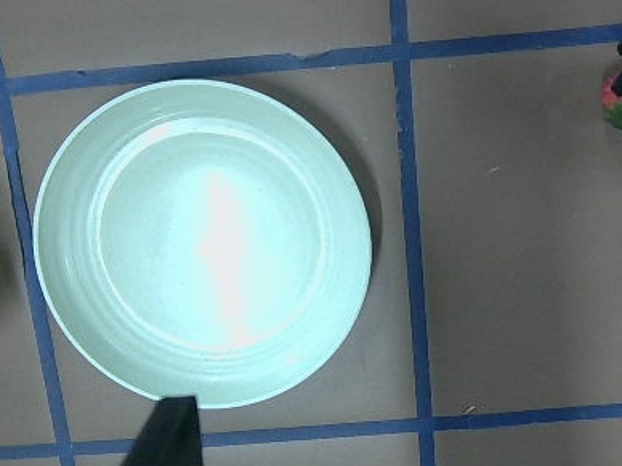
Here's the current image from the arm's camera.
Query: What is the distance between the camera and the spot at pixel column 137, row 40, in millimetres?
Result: 445 millimetres.
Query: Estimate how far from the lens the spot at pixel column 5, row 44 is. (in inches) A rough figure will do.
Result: 18 inches.
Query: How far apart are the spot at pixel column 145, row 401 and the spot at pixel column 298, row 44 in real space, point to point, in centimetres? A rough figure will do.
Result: 25 centimetres.
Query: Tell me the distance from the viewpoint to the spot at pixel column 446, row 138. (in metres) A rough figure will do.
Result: 0.44 metres.
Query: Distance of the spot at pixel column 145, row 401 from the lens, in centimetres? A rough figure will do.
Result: 50 centimetres.
